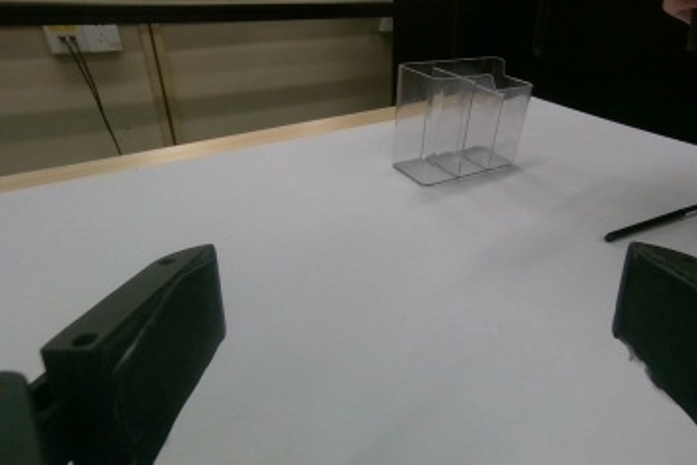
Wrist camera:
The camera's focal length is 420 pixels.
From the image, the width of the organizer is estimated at 13.2 cm.
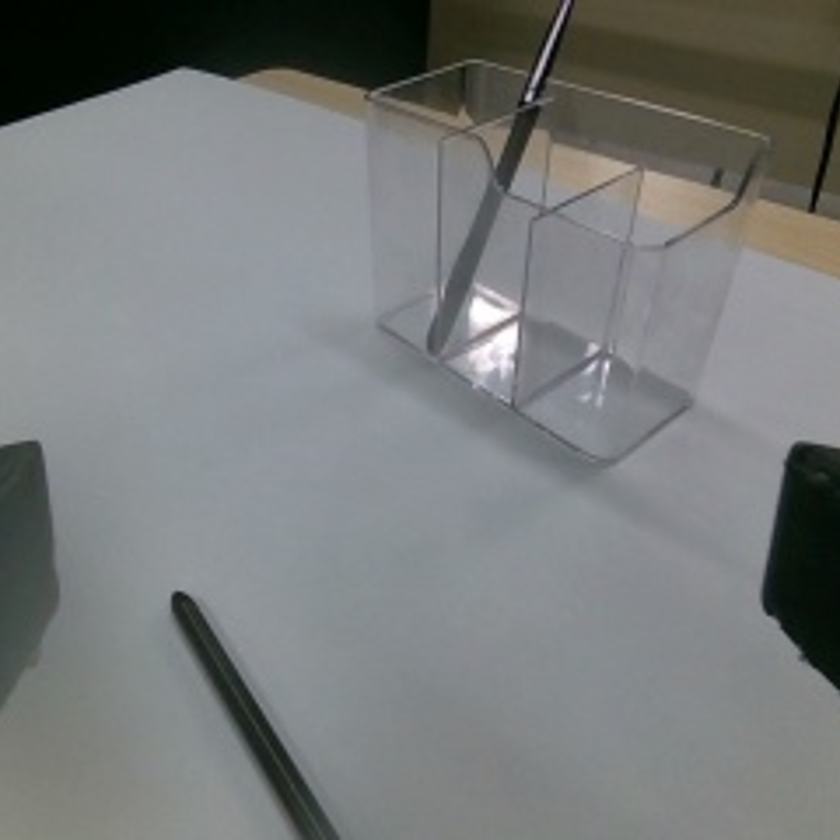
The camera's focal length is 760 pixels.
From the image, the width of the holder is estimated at 13.0 cm.
